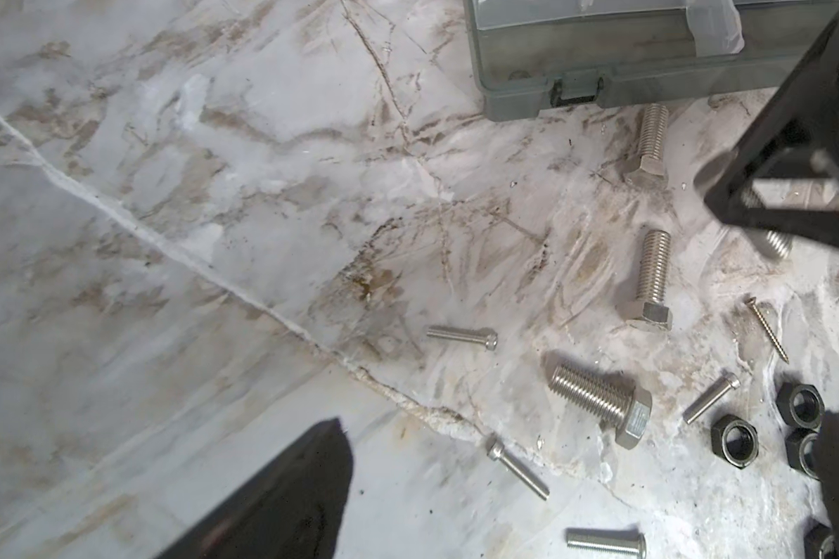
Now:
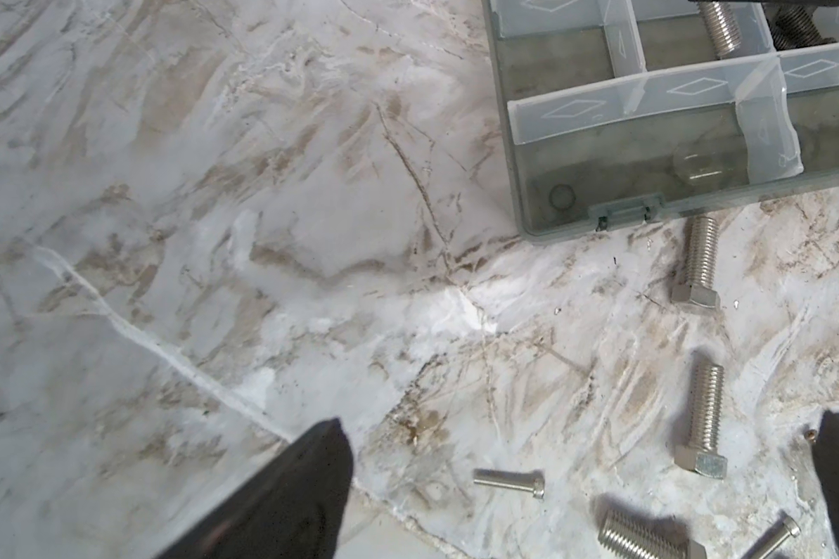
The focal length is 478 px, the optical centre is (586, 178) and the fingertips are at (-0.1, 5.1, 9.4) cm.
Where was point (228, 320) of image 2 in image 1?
[174, 177]
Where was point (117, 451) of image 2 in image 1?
[47, 298]
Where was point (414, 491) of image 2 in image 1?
[366, 344]
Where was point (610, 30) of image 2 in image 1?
out of view
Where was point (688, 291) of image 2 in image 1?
[639, 163]
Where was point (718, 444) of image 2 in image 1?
[664, 299]
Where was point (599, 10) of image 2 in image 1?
out of view
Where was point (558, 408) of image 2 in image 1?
[512, 271]
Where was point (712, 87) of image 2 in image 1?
out of view
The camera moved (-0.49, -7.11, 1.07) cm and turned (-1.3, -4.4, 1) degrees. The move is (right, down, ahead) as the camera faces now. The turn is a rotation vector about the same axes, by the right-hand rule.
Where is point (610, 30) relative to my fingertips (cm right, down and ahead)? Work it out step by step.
In image 1: out of view, so can't triangulate
Estimated depth ~ 29.8 cm
Right of the camera ~ 1.5 cm
Down from the camera ~ -8.6 cm
Offset = (right, down, depth) - fingertips = (1.5, -8.6, 29.8) - (-0.1, 5.1, 9.4) = (1.6, -13.7, 20.4) cm
Between the fingers? no
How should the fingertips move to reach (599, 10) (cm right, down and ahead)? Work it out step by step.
In image 1: out of view, so can't triangulate
Estimated depth ~ 29.4 cm
Right of the camera ~ 0.8 cm
Down from the camera ~ -9.6 cm
Offset = (right, down, depth) - fingertips = (0.8, -9.6, 29.4) - (-0.1, 5.1, 9.4) = (0.9, -14.7, 20.0) cm
Between the fingers? no
